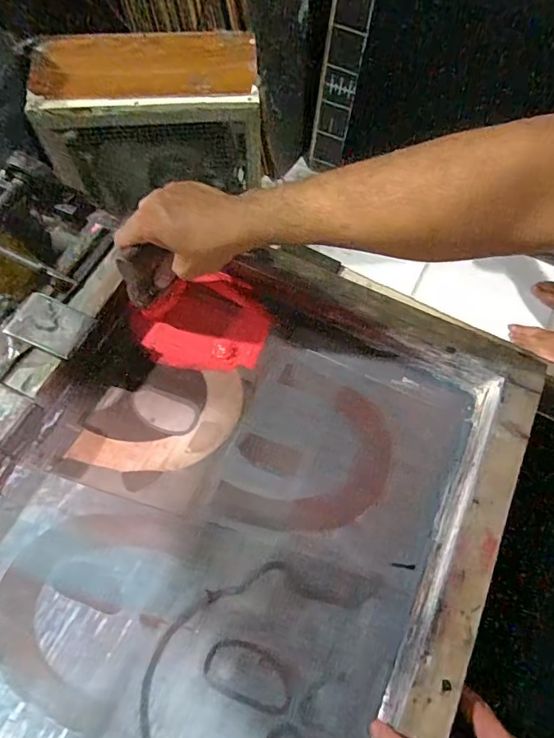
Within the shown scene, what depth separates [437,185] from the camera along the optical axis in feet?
1.00

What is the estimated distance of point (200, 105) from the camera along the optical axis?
3.015 feet

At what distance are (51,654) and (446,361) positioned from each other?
1.487 ft

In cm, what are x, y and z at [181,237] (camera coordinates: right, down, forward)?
(-8.3, -11.4, 40.5)

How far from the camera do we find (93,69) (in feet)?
3.14

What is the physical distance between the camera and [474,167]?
0.29 meters

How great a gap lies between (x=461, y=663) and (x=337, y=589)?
11.1 centimetres

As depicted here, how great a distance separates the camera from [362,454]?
1.560ft

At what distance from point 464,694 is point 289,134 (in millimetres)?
1490

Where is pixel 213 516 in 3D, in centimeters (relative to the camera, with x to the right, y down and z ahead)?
(-6.0, 14.0, 44.2)

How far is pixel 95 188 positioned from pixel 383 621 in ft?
3.66

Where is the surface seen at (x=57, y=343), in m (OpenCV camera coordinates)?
(-0.215, -0.024, 0.456)

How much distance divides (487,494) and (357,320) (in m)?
0.21

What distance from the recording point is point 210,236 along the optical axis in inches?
15.50

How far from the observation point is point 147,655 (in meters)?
0.39

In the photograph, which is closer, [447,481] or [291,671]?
[291,671]

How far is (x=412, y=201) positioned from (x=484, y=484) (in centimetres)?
26.3

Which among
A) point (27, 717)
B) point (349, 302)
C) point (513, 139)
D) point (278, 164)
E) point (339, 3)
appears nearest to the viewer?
point (513, 139)

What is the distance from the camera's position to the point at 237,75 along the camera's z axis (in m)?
0.97

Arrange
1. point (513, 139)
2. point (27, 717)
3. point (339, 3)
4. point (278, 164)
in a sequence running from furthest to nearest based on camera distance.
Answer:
point (278, 164)
point (339, 3)
point (27, 717)
point (513, 139)

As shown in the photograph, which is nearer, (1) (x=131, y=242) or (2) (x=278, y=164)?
(1) (x=131, y=242)

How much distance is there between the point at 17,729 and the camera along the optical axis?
0.37 metres

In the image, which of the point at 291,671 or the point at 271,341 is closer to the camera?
the point at 291,671
